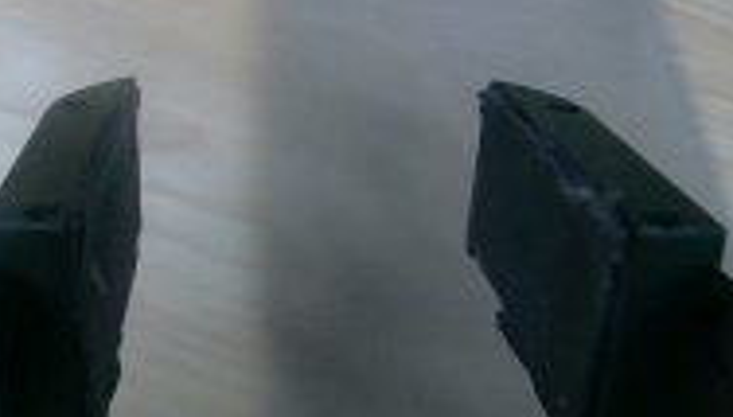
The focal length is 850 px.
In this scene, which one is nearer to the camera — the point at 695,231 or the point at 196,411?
the point at 695,231

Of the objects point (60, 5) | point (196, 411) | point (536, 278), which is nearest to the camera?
point (536, 278)

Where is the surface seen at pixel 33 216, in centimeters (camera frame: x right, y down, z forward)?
(-3.0, 0.1, 7.2)

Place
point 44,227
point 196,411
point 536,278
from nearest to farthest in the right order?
point 44,227 < point 536,278 < point 196,411

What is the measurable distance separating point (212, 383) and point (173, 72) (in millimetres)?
63

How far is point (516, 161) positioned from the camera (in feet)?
0.309

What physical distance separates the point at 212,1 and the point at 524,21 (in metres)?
0.064

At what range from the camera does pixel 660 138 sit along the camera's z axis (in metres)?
0.162

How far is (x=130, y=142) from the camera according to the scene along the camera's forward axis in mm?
94

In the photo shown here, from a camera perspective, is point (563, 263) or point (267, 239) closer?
point (563, 263)

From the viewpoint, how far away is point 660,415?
0.268 ft

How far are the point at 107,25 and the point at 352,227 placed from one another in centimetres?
6.8

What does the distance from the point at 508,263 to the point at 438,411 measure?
5.8cm

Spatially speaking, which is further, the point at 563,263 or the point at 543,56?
the point at 543,56

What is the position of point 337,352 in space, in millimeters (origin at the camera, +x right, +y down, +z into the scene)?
(-5, 24, 148)

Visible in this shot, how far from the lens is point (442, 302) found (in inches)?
5.94

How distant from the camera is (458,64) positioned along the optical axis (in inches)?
6.27

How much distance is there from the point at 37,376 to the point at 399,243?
0.087 metres

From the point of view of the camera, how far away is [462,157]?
6.12 inches

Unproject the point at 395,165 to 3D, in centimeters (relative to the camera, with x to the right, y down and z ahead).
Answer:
(0.5, -0.8, 15.5)

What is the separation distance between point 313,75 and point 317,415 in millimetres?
61

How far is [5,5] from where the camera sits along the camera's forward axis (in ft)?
0.548

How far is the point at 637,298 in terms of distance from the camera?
7.7 centimetres
